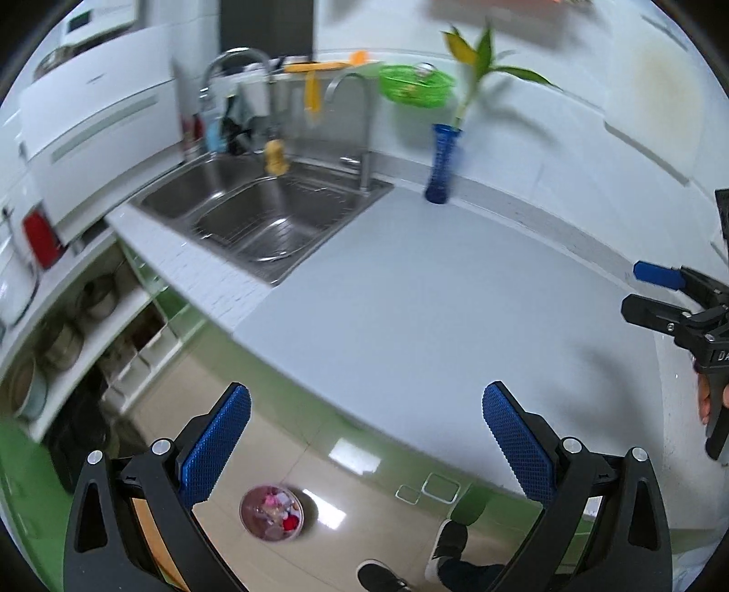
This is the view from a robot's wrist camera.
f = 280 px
[request] Is the point at (339, 281) nearer than 270 mm to the camera or not?
[reply] nope
[request] Point to the table.
[reply] (410, 296)
